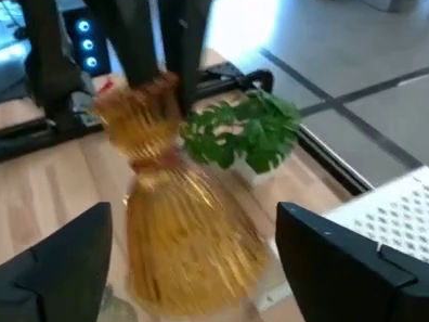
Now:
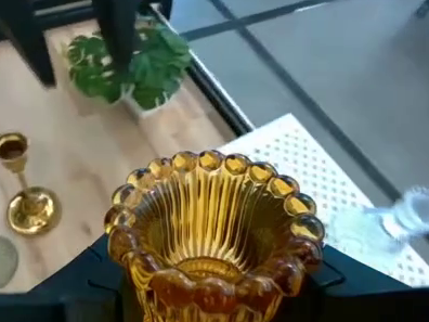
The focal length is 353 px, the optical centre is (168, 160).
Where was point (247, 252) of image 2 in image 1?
moved
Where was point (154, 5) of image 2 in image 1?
[256, 84]
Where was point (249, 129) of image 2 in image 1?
[373, 192]
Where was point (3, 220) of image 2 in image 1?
[124, 282]
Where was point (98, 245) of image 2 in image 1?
on the gripper
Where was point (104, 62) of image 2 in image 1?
[216, 132]
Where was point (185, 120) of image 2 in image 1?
[300, 187]
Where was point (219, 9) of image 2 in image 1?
[312, 91]
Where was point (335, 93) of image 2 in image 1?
out of view
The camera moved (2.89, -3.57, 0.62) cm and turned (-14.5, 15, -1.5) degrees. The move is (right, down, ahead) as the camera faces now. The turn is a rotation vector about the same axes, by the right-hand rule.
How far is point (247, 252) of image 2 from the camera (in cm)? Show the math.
Match in image 1: it moved, so can't triangulate
Estimated depth ~ 9.1 cm
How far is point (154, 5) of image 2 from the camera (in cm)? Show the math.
Match in image 1: (256, 84)
Lens distortion: small
Corrected for the turn = (256, 84) rotated by (14.5, -15, 1.5) degrees = (168, -12)
Parallax in y = -12 - 5 = -17 px
Pixels from centre = -12 - 160 = -172 px
Depth = (focal length * move down - pixels from centre * move ahead) / parallax = (353 * (-3.57) - (-172) * 0.62) / (-17) = (-1260.21 - (-106.64)) / (-17) = -1153.57 / (-17) = 67.9 cm
